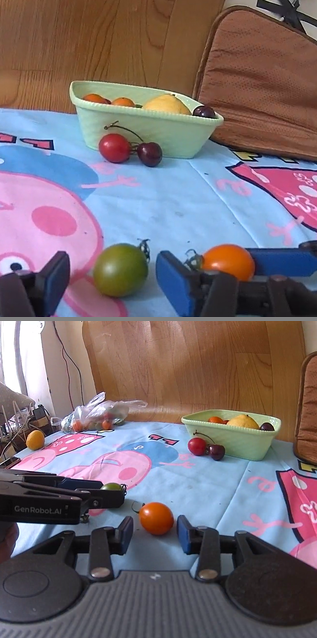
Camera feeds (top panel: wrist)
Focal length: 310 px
The green tomato at pixel (120, 269) is how far from the camera, in cm? Answer in a sentence.
The depth of the green tomato at pixel (120, 269) is 14.5 cm.

Let's figure out how wide the green tomato at pixel (120, 269) is. Measure in cm. Answer in a sentence.
A grasp on the green tomato at pixel (120, 269) requires a jaw opening of about 2.8 cm.

Tell me the distance from the viewpoint to the tabletop at pixel (171, 200). Measure in cm. Answer in a sentence.
The tabletop at pixel (171, 200) sits 25.1 cm from the camera.

I'd like to know the distance between the tabletop at pixel (171, 200) and the green tomato at pixel (120, 269). Measure in cm. Answer in a sentence.
The estimated distance from the green tomato at pixel (120, 269) to the tabletop at pixel (171, 200) is 11.8 cm.

